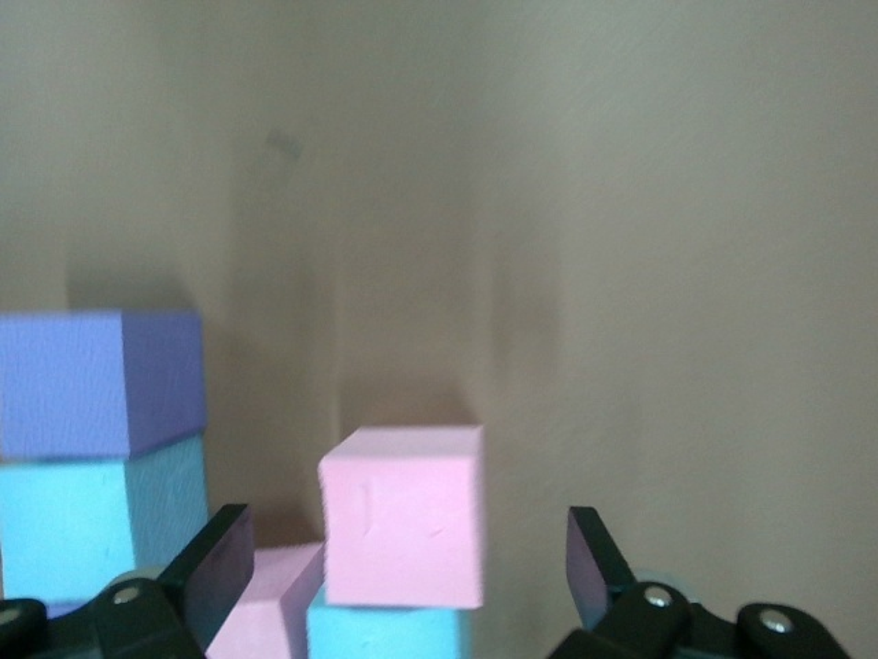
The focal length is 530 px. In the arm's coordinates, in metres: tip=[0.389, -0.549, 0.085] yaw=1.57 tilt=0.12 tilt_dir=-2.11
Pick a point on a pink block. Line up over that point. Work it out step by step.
Pink block: at (404, 501)
Going straight down, the gripper lands at: (426, 497)
Gap right in the image ~ -0.009 m
Gap up in the image ~ -0.002 m
Image right, in the arm's axes = (cos(yaw), sin(yaw)) = (cos(1.57), sin(1.57)) = (0.001, 1.000)
Image up, in the arm's axes = (-sin(yaw), cos(yaw)) = (-1.000, 0.001)
Move = gap right * image right + gap up * image up = -0.009 * (0.001, 1.000) + (-0.002) * (-1.000, 0.001) = (0.002, -0.009) m
Target = tip + move = (0.389, -0.549) + (0.002, -0.009) = (0.391, -0.558) m
Distance to move = sqrt(0.002**2 + (-0.009)**2) = 0.009 m
Lined up already (within 0.02 m)? 0.009 < 0.02, so yes
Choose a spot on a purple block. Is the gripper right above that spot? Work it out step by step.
Purple block: at (96, 383)
Going straight down, the gripper lands at: (426, 497)
Gap right in the image ~ -0.135 m
Gap up in the image ~ 0.044 m
Image right, in the arm's axes = (cos(yaw), sin(yaw)) = (cos(1.57), sin(1.57)) = (0.001, 1.000)
Image up, in the arm's axes = (-sin(yaw), cos(yaw)) = (-1.000, 0.001)
Move = gap right * image right + gap up * image up = -0.135 * (0.001, 1.000) + 0.044 * (-1.000, 0.001) = (-0.044, -0.135) m
Target = tip + move = (0.389, -0.549) + (-0.044, -0.135) = (0.345, -0.684) m
Distance to move = sqrt((-0.044)**2 + (-0.135)**2) = 0.142 m
Lined up (within 0.02 m)? 0.142 >= 0.02, so no
